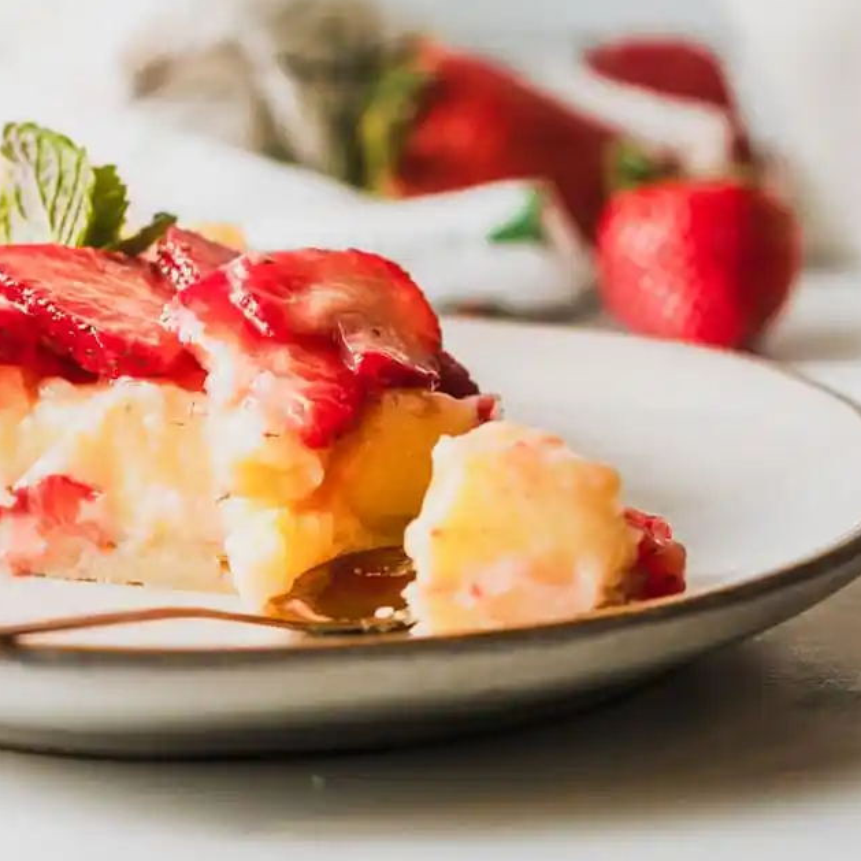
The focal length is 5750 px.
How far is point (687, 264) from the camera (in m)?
0.956
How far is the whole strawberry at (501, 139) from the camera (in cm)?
103.0
